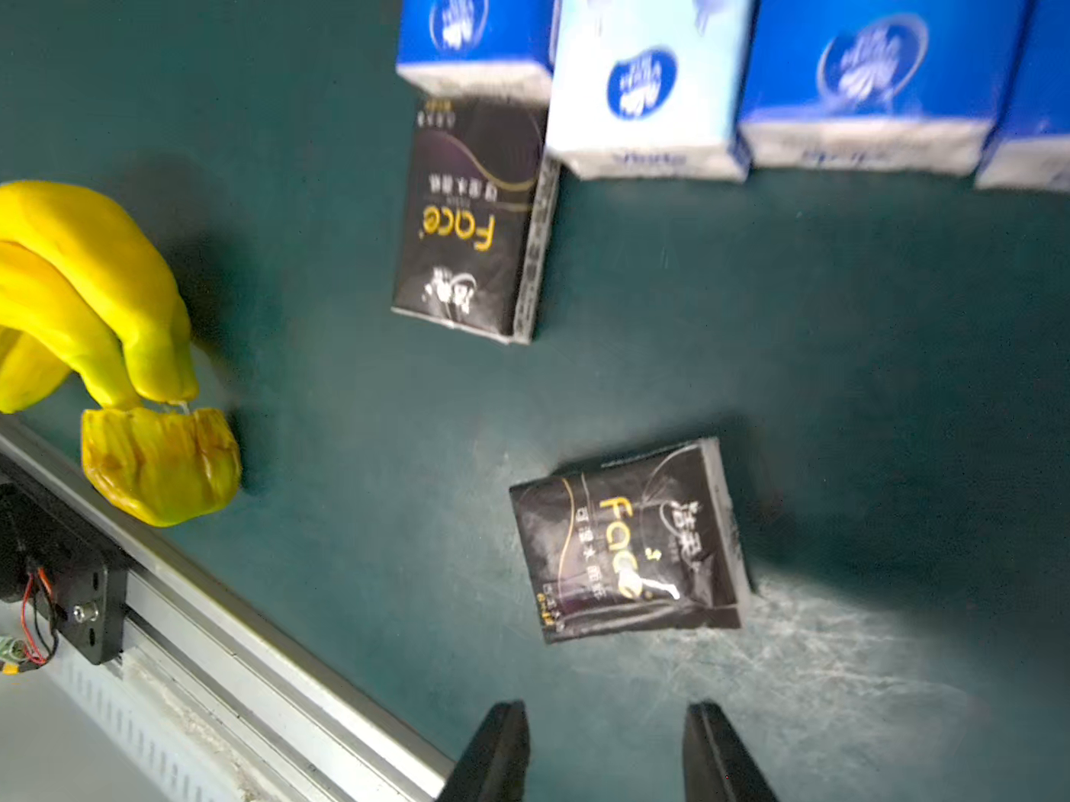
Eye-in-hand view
From the camera's view, to reach the black Face packet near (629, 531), which way must the storage box near (878, 84) travel horizontally?
a) right b) left

b)

Which direction on screen, down or up, brings the black Face packet to the storage box near (878, 84)?
a) down b) up

b)

